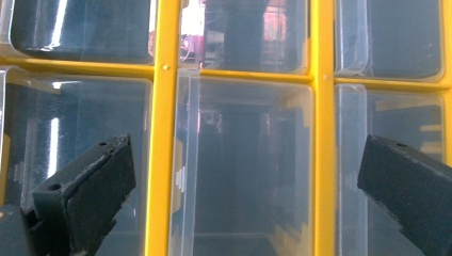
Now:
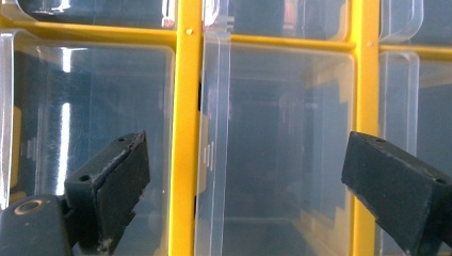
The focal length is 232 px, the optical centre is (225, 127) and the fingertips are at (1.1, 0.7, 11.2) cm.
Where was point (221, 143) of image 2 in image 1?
[191, 168]
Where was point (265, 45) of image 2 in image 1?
[235, 78]
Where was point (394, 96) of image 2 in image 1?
[348, 121]
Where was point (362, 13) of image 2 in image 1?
[319, 50]
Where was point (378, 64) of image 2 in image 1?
[334, 94]
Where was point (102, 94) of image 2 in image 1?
[88, 122]
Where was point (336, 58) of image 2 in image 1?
[297, 88]
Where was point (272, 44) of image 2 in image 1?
[240, 77]
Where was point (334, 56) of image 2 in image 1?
[295, 87]
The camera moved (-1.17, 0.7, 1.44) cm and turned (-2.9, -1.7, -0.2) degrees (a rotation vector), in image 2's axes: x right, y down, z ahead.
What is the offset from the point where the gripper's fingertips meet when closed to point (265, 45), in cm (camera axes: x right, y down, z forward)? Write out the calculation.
In image 1: (235, 78)
Lens distortion: small
Corrected for the turn = (235, 78) rotated by (2.9, 1.7, 0.2) degrees = (242, 66)
Shift in x = 242 - 265 = -23 px
Pixels from centre = 242 - 225 = 17 px
Depth = (focal length × move right - pixels from centre × move ahead) / shift = (232 × (-1.17) - 17 × 1.44) / (-23) = (-271.44 - 24.48) / (-23) = -295.92 / (-23) = 12.9 cm
Right of the camera = (x - centre x) × depth / focal length = (265 - 225) × 12.9 / 232 = 2.2 cm
Down from the camera = (y - centre y) × depth / focal length = (45 - 127) × 12.9 / 232 = -4.6 cm
Offset = (right, down, depth) - fingertips = (2.2, -4.6, 12.9) - (1.1, 0.7, 11.2) = (1.1, -5.3, 1.7) cm
Would the fingertips close on that exact spot? no
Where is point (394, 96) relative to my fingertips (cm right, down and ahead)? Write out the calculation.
In image 1: (348, 121)
Lens distortion: small
Corrected for the turn = (348, 121) rotated by (2.9, 1.7, 0.2) degrees = (357, 109)
Shift in x = 357 - 394 = -37 px
Pixels from centre = 357 - 225 = 132 px
Depth = (focal length × move right - pixels from centre × move ahead) / shift = (232 × (-1.17) - 132 × 1.44) / (-37) = (-271.44 - 190.08) / (-37) = -461.52 / (-37) = 12.5 cm
Right of the camera ≈ 9.3 cm
Down from the camera ≈ -1.7 cm
Offset = (right, down, depth) - fingertips = (9.3, -1.7, 12.5) - (1.1, 0.7, 11.2) = (8.2, -2.4, 1.3) cm
Would the fingertips close on that exact spot? no
